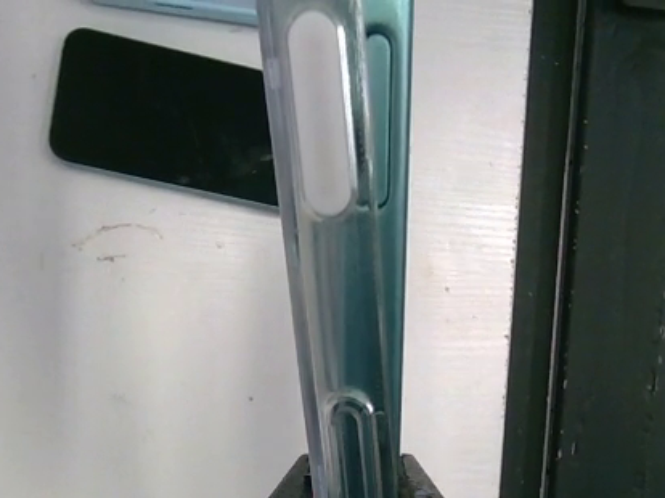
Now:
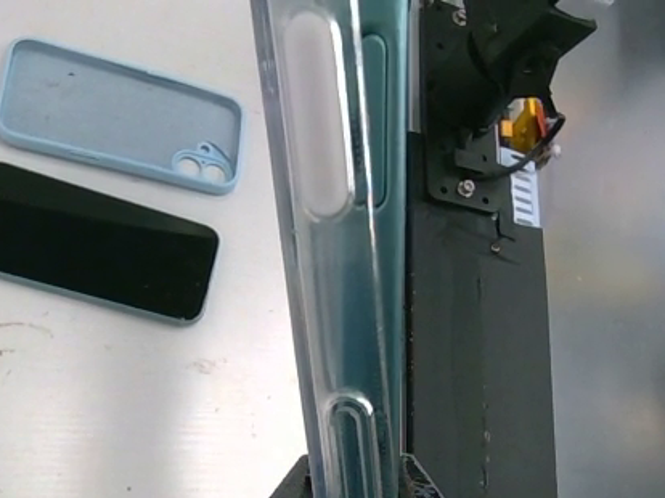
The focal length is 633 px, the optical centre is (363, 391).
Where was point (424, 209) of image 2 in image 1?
[611, 22]
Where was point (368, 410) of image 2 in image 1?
moved
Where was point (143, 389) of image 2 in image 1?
[260, 290]
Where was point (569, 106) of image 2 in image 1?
out of view
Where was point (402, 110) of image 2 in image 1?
moved
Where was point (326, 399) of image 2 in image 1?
moved
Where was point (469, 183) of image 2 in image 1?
out of view
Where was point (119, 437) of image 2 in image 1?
[238, 344]
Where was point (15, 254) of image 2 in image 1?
[112, 145]
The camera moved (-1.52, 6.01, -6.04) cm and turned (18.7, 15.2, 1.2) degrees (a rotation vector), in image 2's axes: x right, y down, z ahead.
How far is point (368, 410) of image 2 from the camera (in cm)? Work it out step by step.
Match in image 1: it moved, so can't triangulate
Depth by eye ≈ 8.5 cm
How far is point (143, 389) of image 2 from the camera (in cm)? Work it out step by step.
Match in image 1: (260, 290)
Lens distortion: small
Without the rotation = (260, 290) rotated by (-18.7, -15.2, -1.2) degrees = (73, 504)
Disparity in y = 504 − 389 = 115 px
Pixels from centre = 504 − 391 = 113 px
Depth = (focal length × move down − pixels from centre × move ahead) ÷ disparity = (633 × 6.01 − 113 × (-6.04)) ÷ 115 = (3804.33 − (-682.52)) ÷ 115 = 4486.85 ÷ 115 = 39.0 cm
